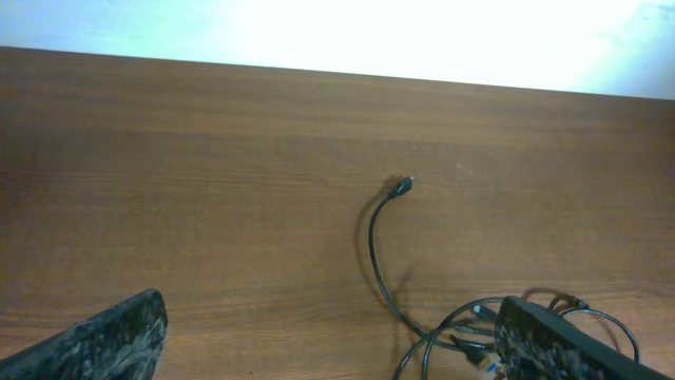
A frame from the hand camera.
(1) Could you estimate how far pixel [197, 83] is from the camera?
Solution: 22.0 in
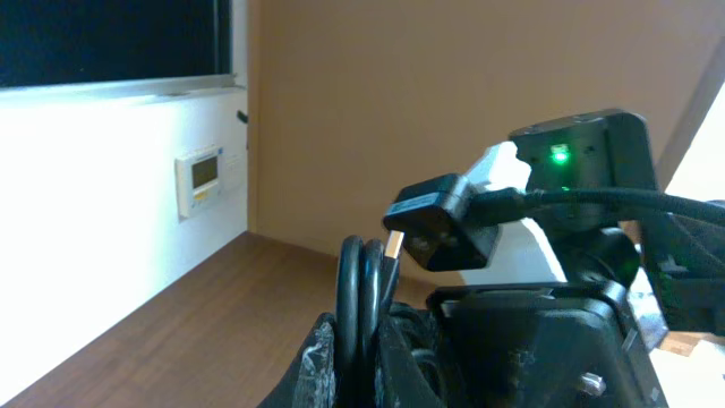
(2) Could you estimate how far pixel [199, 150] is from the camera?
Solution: 29.5 in
